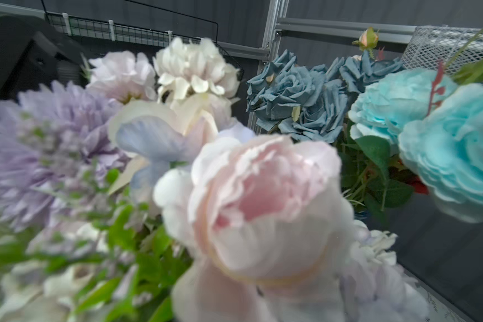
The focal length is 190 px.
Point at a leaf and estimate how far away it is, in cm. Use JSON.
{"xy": [400, 191], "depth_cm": 19.3}
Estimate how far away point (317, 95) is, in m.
0.214
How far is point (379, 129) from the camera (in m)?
0.161
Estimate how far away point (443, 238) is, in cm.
42.4
